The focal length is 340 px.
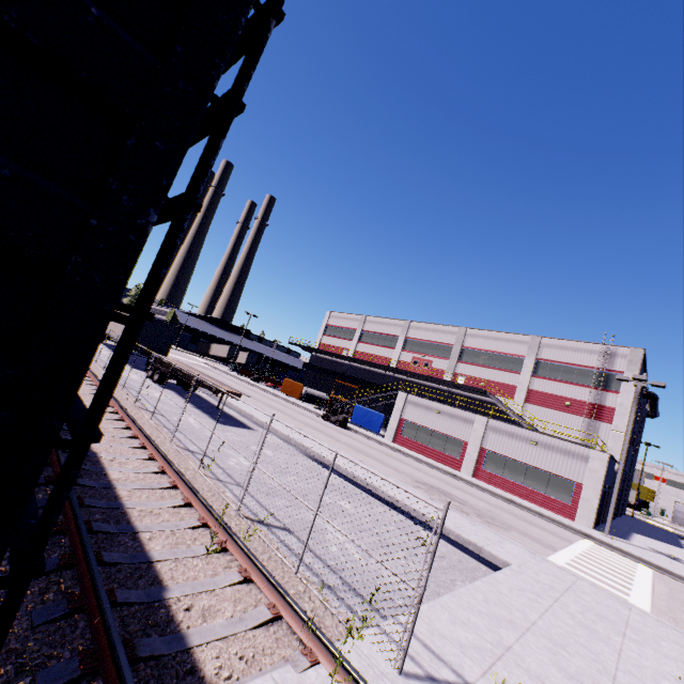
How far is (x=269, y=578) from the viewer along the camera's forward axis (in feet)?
15.8

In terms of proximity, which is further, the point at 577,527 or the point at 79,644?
the point at 577,527

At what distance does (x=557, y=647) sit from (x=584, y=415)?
98.6 ft

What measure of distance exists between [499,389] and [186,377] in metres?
30.5

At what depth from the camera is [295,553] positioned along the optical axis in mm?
6453

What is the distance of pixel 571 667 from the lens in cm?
561

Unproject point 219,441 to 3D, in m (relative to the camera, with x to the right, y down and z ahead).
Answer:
(-4.82, 3.94, 13.47)

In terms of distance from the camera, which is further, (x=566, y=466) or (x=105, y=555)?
(x=566, y=466)

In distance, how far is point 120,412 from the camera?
35.8 ft

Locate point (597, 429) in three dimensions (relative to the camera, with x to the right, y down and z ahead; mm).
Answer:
(22289, 7585, 29781)

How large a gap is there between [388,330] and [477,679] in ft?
146

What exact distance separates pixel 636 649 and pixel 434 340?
37016mm

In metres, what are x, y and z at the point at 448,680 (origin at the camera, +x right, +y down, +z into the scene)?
(1.36, 4.31, 4.36)

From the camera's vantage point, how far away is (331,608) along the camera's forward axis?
5.04m

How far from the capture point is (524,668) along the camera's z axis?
5.14m

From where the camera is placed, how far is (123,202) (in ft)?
3.58

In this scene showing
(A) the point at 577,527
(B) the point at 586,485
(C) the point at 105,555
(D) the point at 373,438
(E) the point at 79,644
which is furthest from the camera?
(D) the point at 373,438

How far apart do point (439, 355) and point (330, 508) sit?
1344 inches

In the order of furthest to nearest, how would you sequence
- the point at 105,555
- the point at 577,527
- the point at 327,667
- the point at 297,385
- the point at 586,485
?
1. the point at 297,385
2. the point at 586,485
3. the point at 577,527
4. the point at 105,555
5. the point at 327,667

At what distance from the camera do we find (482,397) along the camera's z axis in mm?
37000

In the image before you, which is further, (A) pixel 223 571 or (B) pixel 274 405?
(B) pixel 274 405

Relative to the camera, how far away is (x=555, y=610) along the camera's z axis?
7578 mm

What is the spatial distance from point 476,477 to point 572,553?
504 inches
